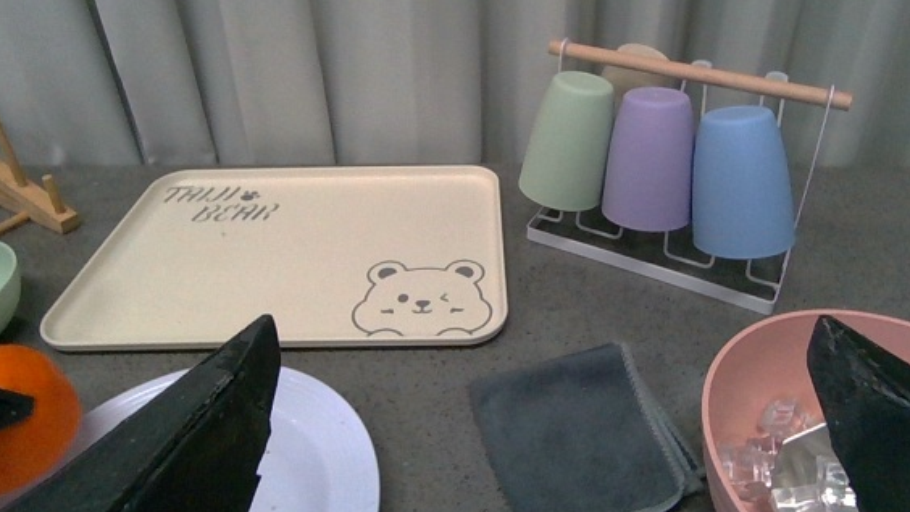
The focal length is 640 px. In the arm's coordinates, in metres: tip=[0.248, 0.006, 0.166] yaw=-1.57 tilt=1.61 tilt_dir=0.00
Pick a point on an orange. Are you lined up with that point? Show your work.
Orange: at (5, 461)
Where the gripper would land if lowered vertically: below the image
Error right in the image ≈ -0.273 m
Error up in the image ≈ 0.159 m
Image right, in the arm's axes = (cos(yaw), sin(yaw)) = (cos(-1.57), sin(-1.57)) = (0.001, -1.000)
Image up, in the arm's axes = (-sin(yaw), cos(yaw)) = (1.000, 0.001)
Move = error right × image right + error up × image up = -0.273 × (0.001, -1.000) + 0.159 × (1.000, 0.001) = (0.159, 0.273) m
Goal = tip + move = (0.248, 0.006) + (0.159, 0.273) = (0.407, 0.279) m
Distance to move = √(0.159² + 0.273²) = 0.316 m
Lined up (within 0.02 m)? 0.316 ≥ 0.02, so no
